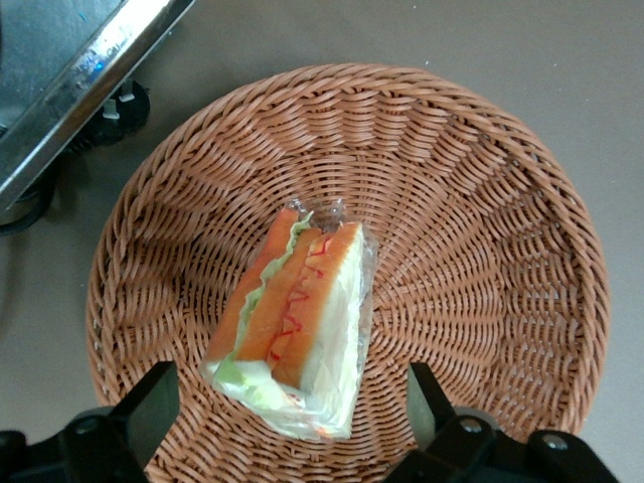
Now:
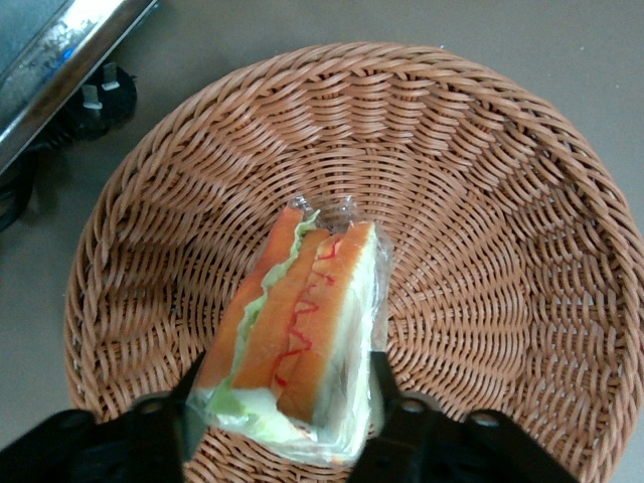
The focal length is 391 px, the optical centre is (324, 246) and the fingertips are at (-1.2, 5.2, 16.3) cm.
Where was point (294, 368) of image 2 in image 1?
[286, 346]
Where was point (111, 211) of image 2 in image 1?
[128, 211]
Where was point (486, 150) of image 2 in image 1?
[464, 158]
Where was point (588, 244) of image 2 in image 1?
[552, 244]
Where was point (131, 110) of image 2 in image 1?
[145, 119]
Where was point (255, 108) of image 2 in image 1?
[256, 120]
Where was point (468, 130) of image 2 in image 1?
[447, 141]
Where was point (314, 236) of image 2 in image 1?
[308, 235]
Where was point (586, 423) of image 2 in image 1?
[549, 403]
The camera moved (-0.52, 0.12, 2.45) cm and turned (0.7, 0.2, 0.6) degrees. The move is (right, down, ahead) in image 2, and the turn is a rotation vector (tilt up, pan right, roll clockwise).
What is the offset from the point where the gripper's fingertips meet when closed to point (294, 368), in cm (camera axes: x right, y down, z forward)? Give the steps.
Same point in image 1: (286, 346)
Lens distortion: small, but the shift is too small to rely on once the turn is undone
Depth ≈ 11.8 cm
Right of the camera = (x − centre x) × depth / focal length = (294 − 324) × 11.8 / 391 = -0.9 cm
Down from the camera = (y − centre y) × depth / focal length = (368 − 246) × 11.8 / 391 = 3.7 cm
Offset = (right, down, depth) − fingertips = (-0.9, 3.7, 11.8) − (-1.2, 5.2, 16.3) = (0.3, -1.5, -4.5) cm
Between the fingers? no
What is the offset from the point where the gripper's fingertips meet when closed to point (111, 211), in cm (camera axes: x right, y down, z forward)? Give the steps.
Same point in image 1: (128, 211)
Lens distortion: small
With the camera's turn undone = (128, 211) rotated by (-0.7, -0.2, -0.6) degrees = (126, 218)
Parallax in x = 126 − 111 = 15 px
Pixels from centre = 126 − 324 = -198 px
Depth = (focal length × move right − pixels from centre × move ahead) / parallax = (391 × (-0.52) − (-198) × 2.45) / 15 = (-203.32 − (-485.1)) / 15 = 281.78 / 15 = 18.8 cm
Right of the camera = (x − centre x) × depth / focal length = (111 − 324) × 18.8 / 391 = -10.2 cm
Down from the camera = (y − centre y) × depth / focal length = (211 − 246) × 18.8 / 391 = -1.7 cm
Offset = (right, down, depth) − fingertips = (-10.2, -1.7, 18.8) − (-1.2, 5.2, 16.3) = (-9.0, -6.9, 2.5) cm
Between the fingers? no
